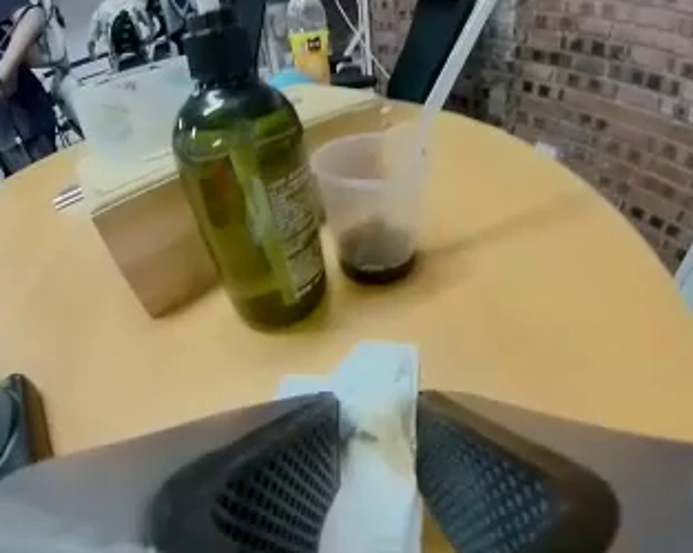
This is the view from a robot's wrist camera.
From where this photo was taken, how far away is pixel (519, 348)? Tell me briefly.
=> The depth is 166 mm.
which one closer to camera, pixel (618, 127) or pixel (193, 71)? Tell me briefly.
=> Going with pixel (193, 71).
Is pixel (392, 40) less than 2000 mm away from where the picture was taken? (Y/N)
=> Y.
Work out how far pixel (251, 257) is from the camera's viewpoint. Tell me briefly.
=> Its depth is about 157 mm.
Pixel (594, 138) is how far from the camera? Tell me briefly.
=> About 918 mm from the camera.
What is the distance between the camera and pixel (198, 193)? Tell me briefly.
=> The camera is 137 mm from pixel (198, 193).
